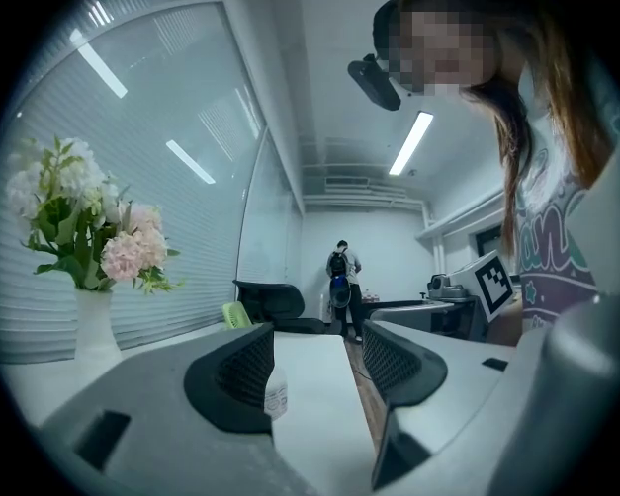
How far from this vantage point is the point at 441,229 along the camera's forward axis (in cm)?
236.1

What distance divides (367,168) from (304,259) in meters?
2.28

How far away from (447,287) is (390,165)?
300.9 cm

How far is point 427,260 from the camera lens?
2.84 m

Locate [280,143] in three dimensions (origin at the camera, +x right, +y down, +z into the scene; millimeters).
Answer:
(-349, -1204, 1516)

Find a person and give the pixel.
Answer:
[354, 299]

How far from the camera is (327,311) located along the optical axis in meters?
2.81

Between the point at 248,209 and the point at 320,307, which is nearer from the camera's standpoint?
the point at 248,209

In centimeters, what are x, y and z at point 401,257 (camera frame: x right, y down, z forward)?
(199.1, 20.0, 291.5)

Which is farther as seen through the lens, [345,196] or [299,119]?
[345,196]

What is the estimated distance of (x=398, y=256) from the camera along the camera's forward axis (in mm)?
2928

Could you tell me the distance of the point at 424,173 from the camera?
97.20 inches

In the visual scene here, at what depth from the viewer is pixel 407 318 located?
4.85 inches

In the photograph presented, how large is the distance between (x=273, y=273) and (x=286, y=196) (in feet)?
3.59

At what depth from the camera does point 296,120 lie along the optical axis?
1995 mm

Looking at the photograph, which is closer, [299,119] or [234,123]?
[234,123]

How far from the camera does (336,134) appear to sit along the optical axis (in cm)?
217.2

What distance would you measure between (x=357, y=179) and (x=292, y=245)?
1.84 metres
